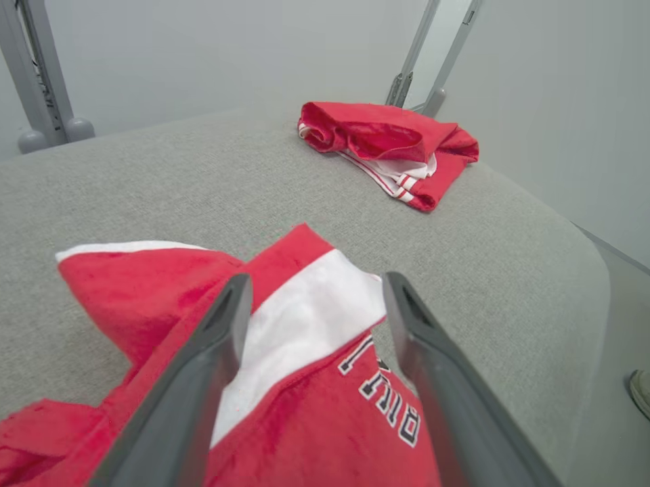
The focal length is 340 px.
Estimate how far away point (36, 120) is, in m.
0.490
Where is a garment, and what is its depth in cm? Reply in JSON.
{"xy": [411, 151], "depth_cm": 34.8}
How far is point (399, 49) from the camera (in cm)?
104.2
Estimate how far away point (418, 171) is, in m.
0.358
